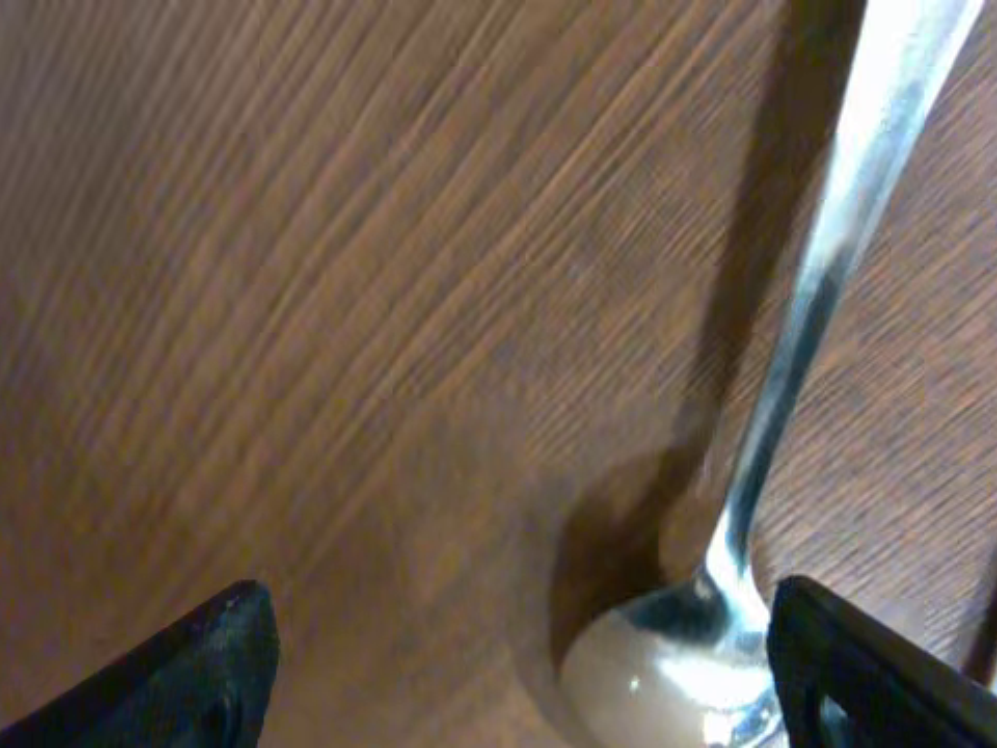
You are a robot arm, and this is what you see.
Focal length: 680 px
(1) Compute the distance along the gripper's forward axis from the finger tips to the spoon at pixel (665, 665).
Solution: 21 mm.
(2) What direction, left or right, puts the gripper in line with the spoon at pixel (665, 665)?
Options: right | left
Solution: right
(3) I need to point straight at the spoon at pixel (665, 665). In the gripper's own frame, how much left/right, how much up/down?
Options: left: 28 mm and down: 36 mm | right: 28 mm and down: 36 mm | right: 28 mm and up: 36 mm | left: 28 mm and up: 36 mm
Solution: right: 28 mm and down: 36 mm
